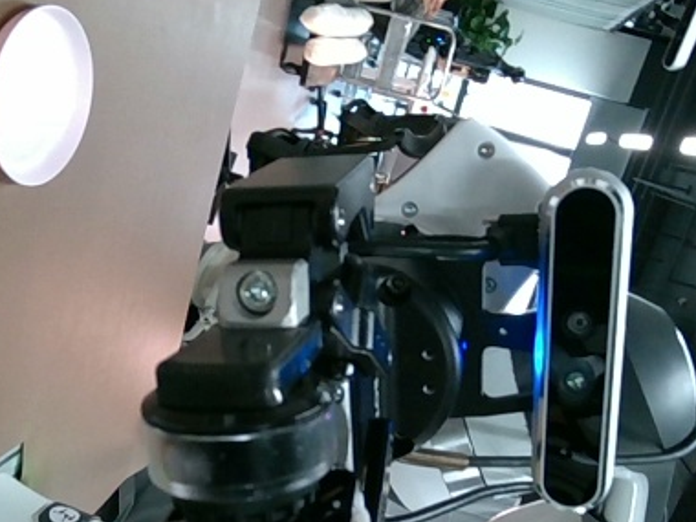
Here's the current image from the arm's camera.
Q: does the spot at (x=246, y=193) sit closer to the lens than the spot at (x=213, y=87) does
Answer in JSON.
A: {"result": true}
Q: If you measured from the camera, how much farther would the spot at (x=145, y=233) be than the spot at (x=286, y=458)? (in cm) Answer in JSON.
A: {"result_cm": 104.2}
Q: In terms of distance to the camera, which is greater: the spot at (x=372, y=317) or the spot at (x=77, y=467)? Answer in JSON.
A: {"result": "spot at (x=77, y=467)"}
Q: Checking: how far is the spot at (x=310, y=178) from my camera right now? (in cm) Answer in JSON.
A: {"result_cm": 16.1}
